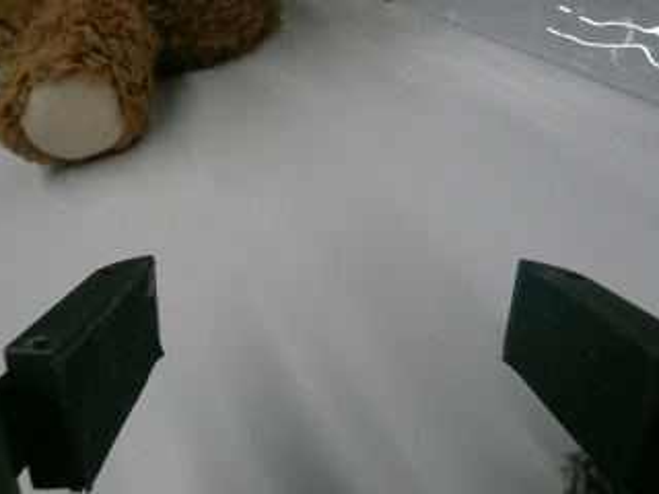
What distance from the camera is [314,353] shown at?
161 millimetres

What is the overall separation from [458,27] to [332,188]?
15.4 cm

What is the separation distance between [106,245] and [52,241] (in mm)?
30

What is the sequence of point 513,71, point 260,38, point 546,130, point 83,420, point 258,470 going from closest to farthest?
point 83,420, point 258,470, point 546,130, point 513,71, point 260,38

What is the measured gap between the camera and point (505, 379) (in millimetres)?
149

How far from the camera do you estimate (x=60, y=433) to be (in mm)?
61

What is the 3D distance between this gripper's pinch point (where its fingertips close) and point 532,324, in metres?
0.047

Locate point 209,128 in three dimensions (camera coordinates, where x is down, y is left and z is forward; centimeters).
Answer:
(-6.8, 6.9, 25.0)

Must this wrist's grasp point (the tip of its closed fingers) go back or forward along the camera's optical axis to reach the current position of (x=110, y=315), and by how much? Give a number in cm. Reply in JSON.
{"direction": "back", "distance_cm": 3.9}

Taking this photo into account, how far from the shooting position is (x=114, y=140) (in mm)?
231

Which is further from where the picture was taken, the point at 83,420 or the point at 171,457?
the point at 171,457

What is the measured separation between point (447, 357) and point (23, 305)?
0.176 m

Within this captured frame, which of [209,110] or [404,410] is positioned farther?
[209,110]

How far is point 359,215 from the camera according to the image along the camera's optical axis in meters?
0.199

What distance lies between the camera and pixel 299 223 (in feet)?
0.653

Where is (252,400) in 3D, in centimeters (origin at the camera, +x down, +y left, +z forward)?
(5.2, 2.7, 15.1)

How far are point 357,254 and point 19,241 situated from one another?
0.543 ft

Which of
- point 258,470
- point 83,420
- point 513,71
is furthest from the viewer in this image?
point 513,71

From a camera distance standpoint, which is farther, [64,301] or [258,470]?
[258,470]

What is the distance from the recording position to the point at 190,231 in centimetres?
20.2

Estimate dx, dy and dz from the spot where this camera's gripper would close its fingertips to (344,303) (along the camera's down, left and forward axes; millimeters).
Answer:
(15, -7, 59)

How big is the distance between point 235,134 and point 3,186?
0.134 meters

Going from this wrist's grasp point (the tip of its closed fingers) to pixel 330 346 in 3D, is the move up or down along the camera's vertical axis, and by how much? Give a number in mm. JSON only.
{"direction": "down", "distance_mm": 29}

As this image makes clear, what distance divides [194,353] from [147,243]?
0.209 feet

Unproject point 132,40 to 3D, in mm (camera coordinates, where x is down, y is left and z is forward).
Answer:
(-110, 104, 227)

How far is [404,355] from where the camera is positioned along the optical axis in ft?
0.516

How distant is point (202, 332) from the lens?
0.169 m
